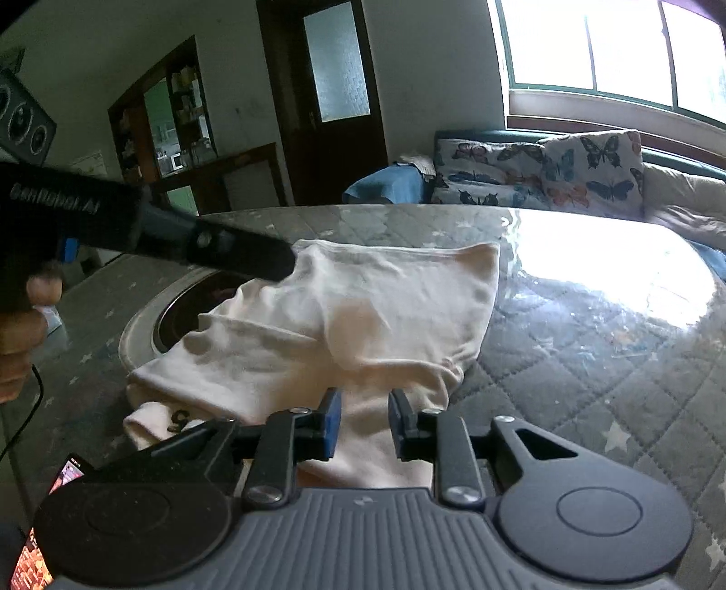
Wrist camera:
Operator: How far does the round dark inset at (182, 309) lie from the point of view of this shot?
Robot: The depth of the round dark inset at (182, 309) is 397 mm.
Operator: The spot at pixel (280, 187) — depth?
Robot: The spot at pixel (280, 187) has a depth from the camera of 2561 mm.
Operator: Is the spot at pixel (423, 272) less than 150 mm away from where the picture was taken?
Robot: No.
Operator: From this vantage point, how far off is the spot at pixel (375, 161)?
Robot: The depth of the spot at pixel (375, 161) is 2244 mm.
Operator: In terms of depth, which comes first from the camera: the spot at pixel (516, 376) or the spot at pixel (94, 351)?
Robot: Looking at the spot at pixel (516, 376) and the spot at pixel (94, 351), what sits nearer the lens is the spot at pixel (516, 376).
Operator: How far away from the viewer does the spot at pixel (572, 86) sit?
Robot: The spot at pixel (572, 86) sits 1687 mm from the camera.
